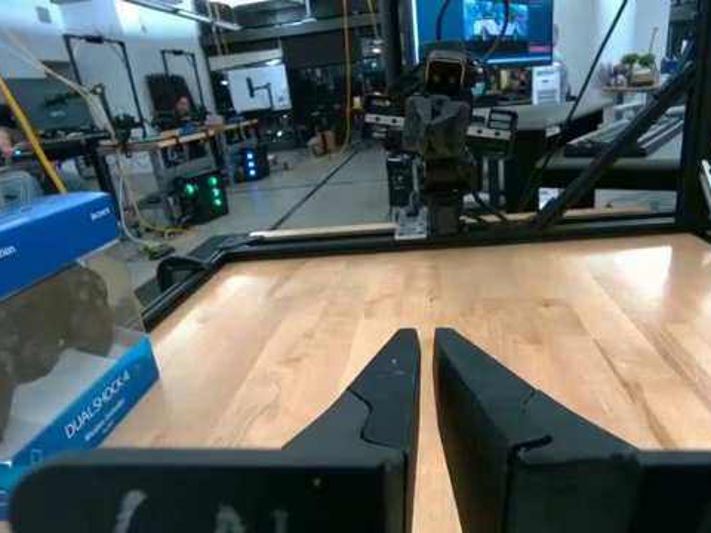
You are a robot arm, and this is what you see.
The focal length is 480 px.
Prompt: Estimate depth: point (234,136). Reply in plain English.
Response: It's roughly 604 cm from the lens.

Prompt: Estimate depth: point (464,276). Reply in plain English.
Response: It's roughly 63 cm from the lens.

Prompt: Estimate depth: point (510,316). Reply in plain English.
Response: It's roughly 51 cm from the lens.

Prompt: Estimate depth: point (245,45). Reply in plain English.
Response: It's roughly 573 cm from the lens.

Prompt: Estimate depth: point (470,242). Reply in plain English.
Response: It's roughly 74 cm from the lens.

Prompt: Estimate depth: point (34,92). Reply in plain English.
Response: It's roughly 391 cm from the lens.

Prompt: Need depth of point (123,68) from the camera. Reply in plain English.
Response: Roughly 505 cm.

